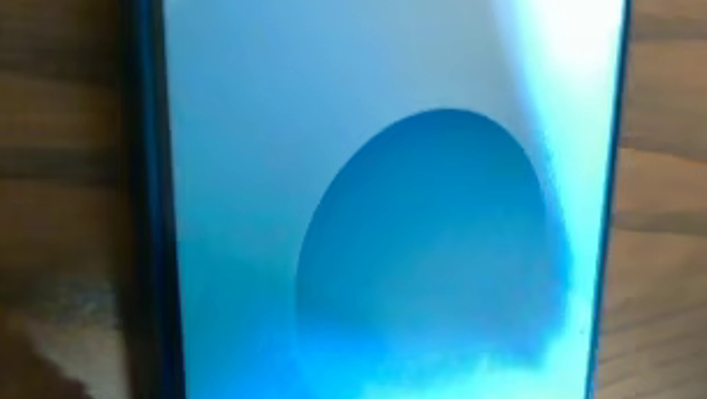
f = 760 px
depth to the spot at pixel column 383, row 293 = 9 cm.
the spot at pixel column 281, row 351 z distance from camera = 9 cm.
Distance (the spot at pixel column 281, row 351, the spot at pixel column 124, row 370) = 2 cm.
